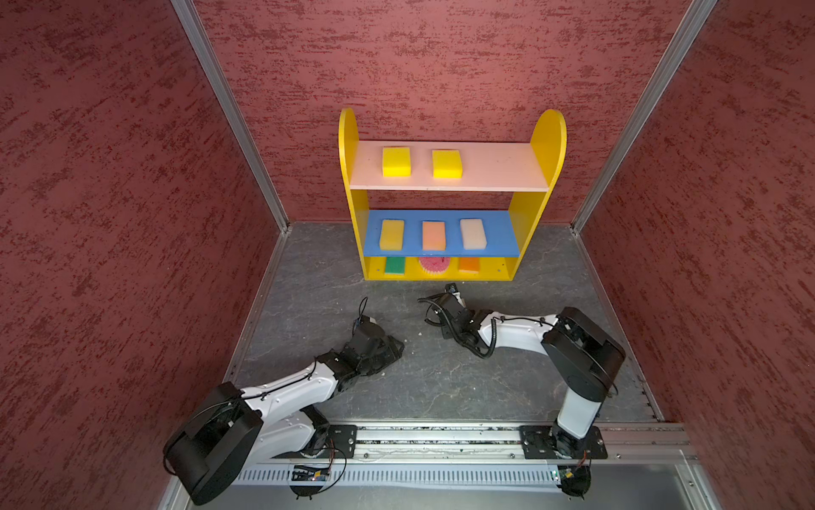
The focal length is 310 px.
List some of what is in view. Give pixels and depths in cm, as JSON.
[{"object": "pale pink sponge", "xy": [473, 233], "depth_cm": 99.1}, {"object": "dark yellow sponge", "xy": [392, 236], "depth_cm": 98.0}, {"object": "green yellow sponge", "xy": [394, 265], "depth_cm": 107.1}, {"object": "salmon pink sponge", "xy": [434, 232], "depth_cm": 98.3}]
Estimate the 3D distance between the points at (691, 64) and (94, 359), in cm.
143.9
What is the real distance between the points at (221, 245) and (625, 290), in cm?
125.9
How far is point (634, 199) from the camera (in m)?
0.96
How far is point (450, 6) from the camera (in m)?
0.72
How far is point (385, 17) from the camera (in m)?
0.73
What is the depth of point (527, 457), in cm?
73.2
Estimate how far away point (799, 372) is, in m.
0.55
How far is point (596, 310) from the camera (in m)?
1.01
